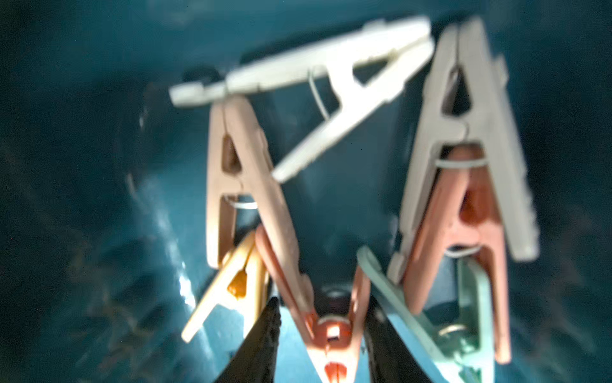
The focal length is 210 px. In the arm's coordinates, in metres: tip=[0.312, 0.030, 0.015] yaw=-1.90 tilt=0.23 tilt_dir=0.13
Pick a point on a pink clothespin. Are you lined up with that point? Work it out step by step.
Pink clothespin: at (331, 331)
Spot straight below the gripper: (317, 309)
Error right in the picture ≈ 0.007 m
Error up in the picture ≈ -0.005 m
Picture right, in the arm's axes = (cos(yaw), sin(yaw)) = (cos(-1.90), sin(-1.90)) = (-0.323, -0.946)
Picture up, in the arm's axes = (-sin(yaw), cos(yaw)) = (0.946, -0.323)
Move = error right · picture right + error up · picture up = 0.007 · (-0.323, -0.946) + (-0.005) · (0.946, -0.323) = (-0.007, -0.005) m
Target = tip + move = (0.312, 0.030) + (-0.007, -0.005) = (0.305, 0.025) m
Length of the move = √((-0.007)² + (-0.005)²) = 0.009 m
Lined up (within 0.02 m)? 0.009 < 0.02, so yes
